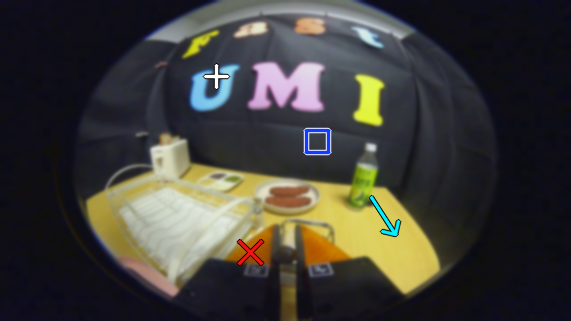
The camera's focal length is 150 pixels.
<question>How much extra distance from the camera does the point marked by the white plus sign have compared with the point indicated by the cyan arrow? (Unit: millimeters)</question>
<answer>318 mm.</answer>
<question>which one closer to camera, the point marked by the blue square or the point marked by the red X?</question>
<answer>The point marked by the red X.</answer>
